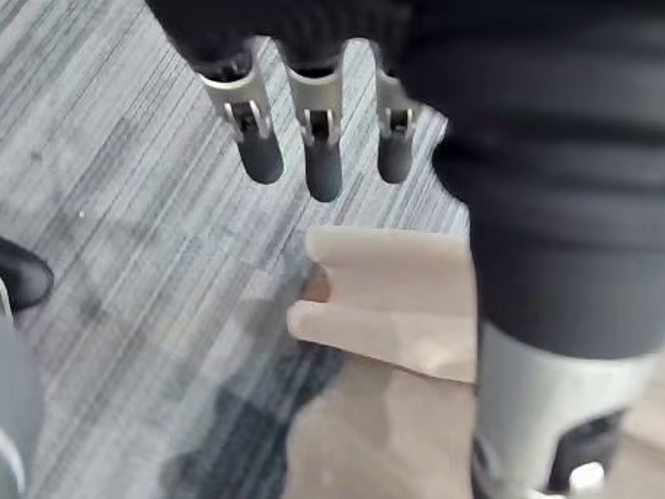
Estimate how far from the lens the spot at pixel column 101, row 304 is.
55.8cm
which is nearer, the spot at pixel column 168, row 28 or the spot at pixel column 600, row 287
the spot at pixel column 600, row 287
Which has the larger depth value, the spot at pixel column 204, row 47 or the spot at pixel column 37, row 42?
the spot at pixel column 37, row 42
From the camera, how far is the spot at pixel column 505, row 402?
6.9cm
